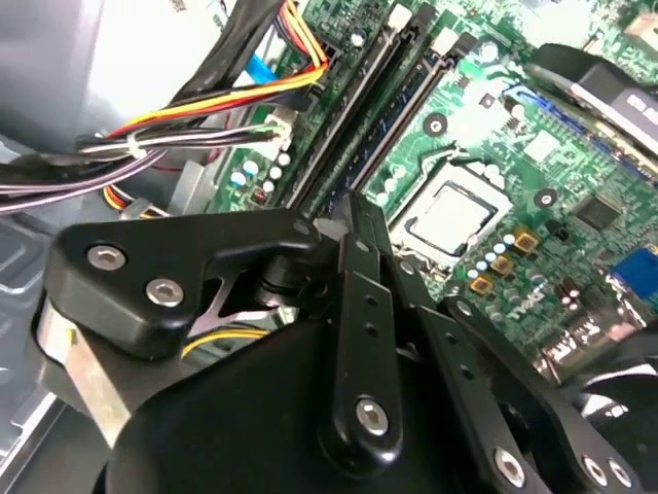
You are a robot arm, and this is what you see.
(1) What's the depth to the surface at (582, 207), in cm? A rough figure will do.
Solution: approximately 22 centimeters
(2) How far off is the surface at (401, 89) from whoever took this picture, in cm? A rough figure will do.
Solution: approximately 18 centimeters
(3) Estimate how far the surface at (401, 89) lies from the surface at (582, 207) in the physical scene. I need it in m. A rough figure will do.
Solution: approximately 0.12 meters
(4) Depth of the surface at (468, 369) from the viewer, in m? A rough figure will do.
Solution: approximately 0.09 meters
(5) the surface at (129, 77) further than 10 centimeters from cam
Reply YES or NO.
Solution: YES
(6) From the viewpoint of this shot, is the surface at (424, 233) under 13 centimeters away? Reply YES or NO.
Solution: NO
